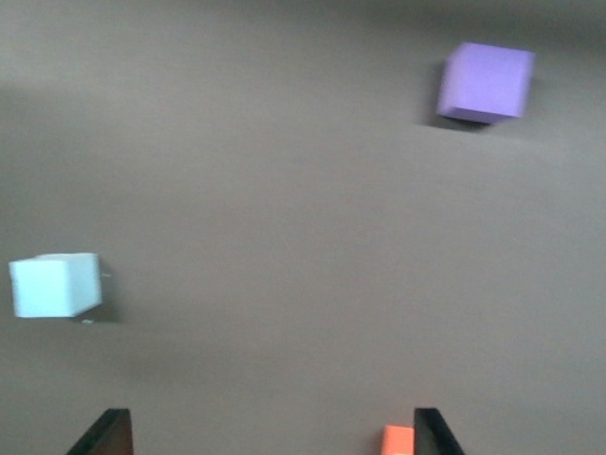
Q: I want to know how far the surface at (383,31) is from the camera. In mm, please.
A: 514 mm
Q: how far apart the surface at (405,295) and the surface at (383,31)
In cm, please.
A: 28.2 cm
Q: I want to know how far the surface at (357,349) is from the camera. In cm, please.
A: 54.4 cm
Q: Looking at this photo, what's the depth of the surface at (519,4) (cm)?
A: 50.7 cm
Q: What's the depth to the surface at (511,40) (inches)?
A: 20.1 in
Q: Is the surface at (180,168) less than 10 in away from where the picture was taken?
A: nope
